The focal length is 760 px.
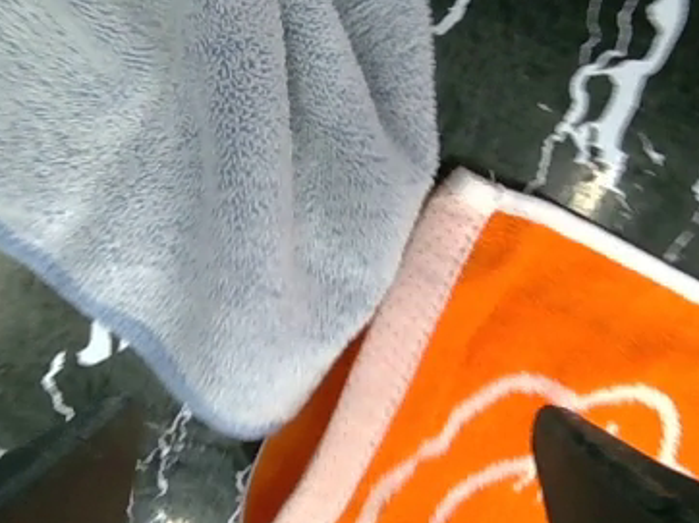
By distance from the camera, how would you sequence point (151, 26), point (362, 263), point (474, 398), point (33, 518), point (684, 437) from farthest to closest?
point (684, 437) → point (474, 398) → point (362, 263) → point (151, 26) → point (33, 518)

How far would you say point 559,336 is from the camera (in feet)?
0.73

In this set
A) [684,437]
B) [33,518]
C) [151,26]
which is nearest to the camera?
[33,518]

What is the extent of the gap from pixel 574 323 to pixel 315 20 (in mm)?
117

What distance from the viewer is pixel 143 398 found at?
219 mm

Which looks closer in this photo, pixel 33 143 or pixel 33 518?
pixel 33 518

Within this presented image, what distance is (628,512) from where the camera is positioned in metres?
0.10

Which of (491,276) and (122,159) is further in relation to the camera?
(491,276)

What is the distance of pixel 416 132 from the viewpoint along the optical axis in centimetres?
18.1

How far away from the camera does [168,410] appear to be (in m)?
0.22

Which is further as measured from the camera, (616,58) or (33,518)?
(616,58)

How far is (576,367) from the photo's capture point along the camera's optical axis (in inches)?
8.92

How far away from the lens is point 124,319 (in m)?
0.20

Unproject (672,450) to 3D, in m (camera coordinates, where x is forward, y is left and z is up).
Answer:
(0.247, -0.108, -0.063)

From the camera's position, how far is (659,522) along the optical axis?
9.1 cm

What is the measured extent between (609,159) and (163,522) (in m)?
0.18

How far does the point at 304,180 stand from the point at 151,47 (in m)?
0.04

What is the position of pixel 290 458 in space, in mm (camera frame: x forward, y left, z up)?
(212, 17, -56)

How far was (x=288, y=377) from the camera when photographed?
0.19m

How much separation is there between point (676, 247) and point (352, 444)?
11.4cm

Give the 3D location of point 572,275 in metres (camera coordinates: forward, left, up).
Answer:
(0.216, -0.064, -0.004)

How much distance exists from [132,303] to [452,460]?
0.348 feet

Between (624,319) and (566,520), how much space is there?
0.368 ft
